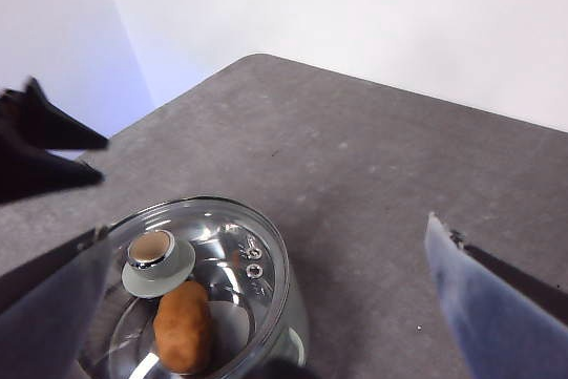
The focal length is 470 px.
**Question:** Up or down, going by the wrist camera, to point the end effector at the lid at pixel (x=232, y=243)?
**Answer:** down

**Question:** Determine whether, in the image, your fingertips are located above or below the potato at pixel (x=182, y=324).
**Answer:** above

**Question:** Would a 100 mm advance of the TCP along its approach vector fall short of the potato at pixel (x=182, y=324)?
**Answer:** yes

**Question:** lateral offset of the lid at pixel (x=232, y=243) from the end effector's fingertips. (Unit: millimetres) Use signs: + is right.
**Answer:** -44

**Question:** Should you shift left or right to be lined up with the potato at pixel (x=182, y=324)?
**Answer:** left

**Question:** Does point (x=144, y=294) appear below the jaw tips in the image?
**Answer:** yes

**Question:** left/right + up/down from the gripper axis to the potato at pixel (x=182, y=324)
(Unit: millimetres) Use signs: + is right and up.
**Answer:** -87, -257

